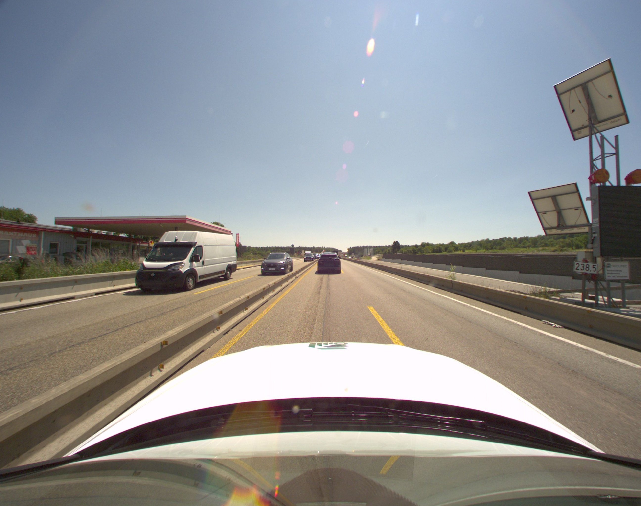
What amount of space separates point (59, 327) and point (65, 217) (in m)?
32.3

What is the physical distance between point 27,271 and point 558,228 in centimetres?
1630

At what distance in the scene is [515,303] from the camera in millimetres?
6637

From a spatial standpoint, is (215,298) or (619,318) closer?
(619,318)

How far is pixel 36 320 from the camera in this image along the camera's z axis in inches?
227

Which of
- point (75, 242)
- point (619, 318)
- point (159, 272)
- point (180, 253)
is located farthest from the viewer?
point (75, 242)

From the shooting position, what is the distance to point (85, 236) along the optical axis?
29.3 metres

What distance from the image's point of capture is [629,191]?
5608mm

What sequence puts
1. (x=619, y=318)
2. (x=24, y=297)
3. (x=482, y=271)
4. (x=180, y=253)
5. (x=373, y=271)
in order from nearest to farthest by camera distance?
(x=619, y=318)
(x=24, y=297)
(x=180, y=253)
(x=373, y=271)
(x=482, y=271)

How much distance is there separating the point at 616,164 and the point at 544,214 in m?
1.92

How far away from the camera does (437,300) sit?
7.66 m

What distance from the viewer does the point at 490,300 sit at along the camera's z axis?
750 cm

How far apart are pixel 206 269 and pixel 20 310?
18.8ft

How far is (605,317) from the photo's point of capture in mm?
4434

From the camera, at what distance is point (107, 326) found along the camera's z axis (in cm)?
520

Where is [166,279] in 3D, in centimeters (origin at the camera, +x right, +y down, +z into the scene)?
(-662, 115, 1003)

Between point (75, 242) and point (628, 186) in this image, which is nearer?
point (628, 186)

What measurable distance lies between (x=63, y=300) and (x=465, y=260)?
74291mm

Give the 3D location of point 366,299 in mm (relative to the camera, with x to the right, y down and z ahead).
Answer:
(1361, 1549, 7926)

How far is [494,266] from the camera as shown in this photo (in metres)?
53.8

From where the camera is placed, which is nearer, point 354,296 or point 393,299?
point 393,299

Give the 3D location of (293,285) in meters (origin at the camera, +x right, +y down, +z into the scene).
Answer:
(-1.54, 1.61, 11.64)

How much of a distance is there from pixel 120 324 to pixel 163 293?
4.64m
